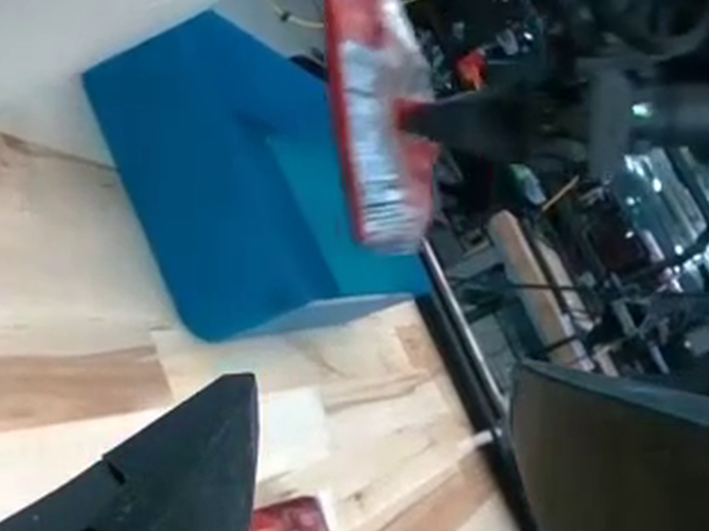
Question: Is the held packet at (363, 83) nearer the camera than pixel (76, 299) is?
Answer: No.

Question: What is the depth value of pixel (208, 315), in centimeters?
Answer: 35.6 centimeters.

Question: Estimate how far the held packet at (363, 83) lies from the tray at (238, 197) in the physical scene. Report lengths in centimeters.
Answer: 11.1 centimeters.

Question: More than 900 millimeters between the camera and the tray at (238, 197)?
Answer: No.

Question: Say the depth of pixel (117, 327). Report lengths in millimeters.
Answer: 314 millimeters.

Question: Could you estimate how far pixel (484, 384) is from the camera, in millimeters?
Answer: 737 millimeters.

